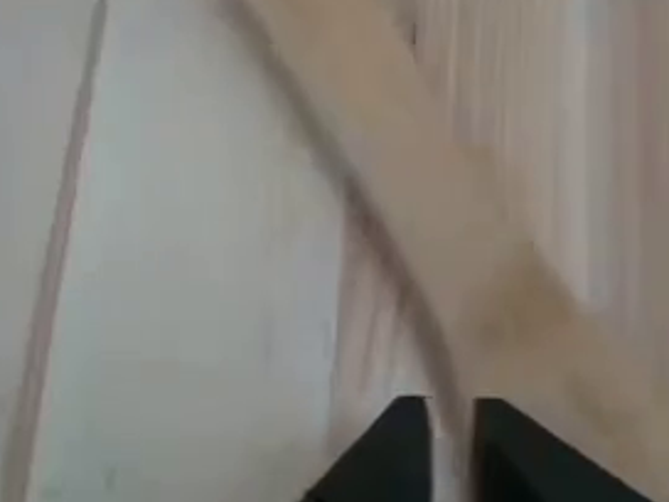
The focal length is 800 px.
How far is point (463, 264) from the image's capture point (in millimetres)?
135

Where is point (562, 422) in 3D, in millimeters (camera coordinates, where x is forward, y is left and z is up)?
(129, -38, -28)

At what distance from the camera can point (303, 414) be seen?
12.5 centimetres

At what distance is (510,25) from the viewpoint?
15.1cm

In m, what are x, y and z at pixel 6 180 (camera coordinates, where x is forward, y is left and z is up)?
(0.130, 0.052, 0.011)

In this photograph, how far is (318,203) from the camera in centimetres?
13.6

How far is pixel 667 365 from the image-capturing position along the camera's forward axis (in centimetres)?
13.5

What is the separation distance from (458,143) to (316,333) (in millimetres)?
43

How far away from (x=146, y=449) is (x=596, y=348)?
0.248ft

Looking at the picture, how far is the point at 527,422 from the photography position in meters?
0.09

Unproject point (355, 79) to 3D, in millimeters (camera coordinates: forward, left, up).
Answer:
(143, -4, 30)

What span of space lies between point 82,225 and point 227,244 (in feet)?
0.07

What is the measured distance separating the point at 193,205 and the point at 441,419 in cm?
5.3

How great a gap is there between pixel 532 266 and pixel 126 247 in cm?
6.8

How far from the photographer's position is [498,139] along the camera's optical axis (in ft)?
0.47

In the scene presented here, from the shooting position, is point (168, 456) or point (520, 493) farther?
point (168, 456)

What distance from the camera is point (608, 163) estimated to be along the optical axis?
0.14m

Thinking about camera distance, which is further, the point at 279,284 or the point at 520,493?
the point at 279,284

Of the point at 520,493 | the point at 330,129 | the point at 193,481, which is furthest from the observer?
the point at 330,129

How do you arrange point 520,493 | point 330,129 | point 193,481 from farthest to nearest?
1. point 330,129
2. point 193,481
3. point 520,493

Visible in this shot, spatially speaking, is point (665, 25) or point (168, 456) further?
point (665, 25)

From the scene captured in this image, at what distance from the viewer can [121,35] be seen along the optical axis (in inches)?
5.52
